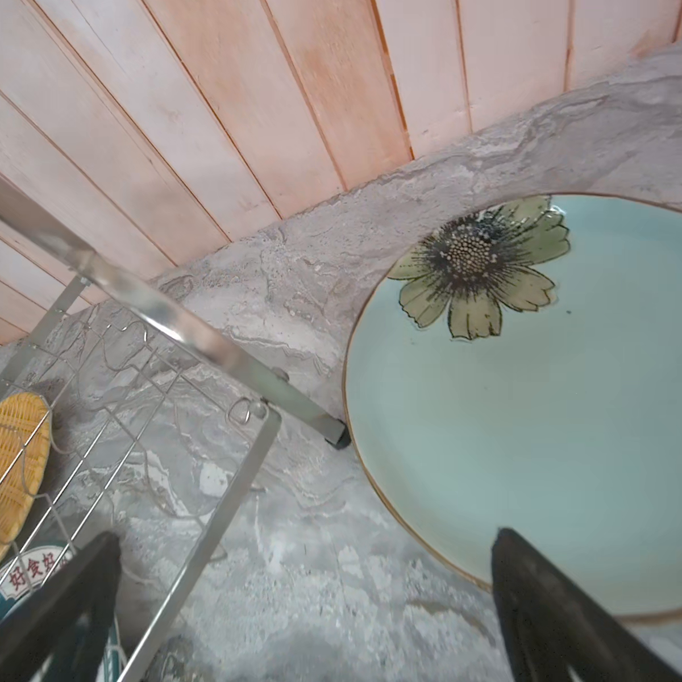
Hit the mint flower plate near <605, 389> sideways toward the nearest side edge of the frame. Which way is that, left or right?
Right
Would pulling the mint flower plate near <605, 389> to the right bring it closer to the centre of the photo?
No
